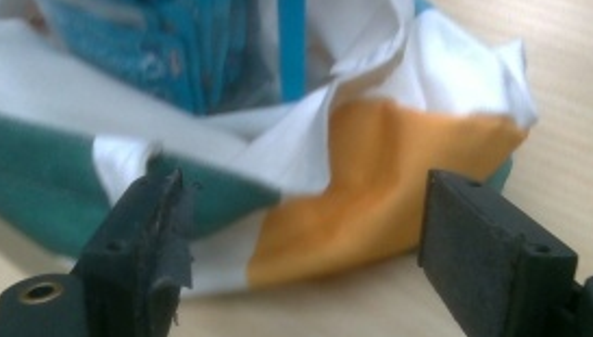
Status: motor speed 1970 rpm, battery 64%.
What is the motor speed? The motor speed is 1970 rpm.
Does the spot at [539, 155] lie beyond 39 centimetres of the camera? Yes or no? No.
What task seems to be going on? The gripper seems to be reaching for a crumpled, multicoloured piece of fabric on a table.
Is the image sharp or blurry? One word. Blurry.
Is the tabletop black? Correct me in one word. Beige.
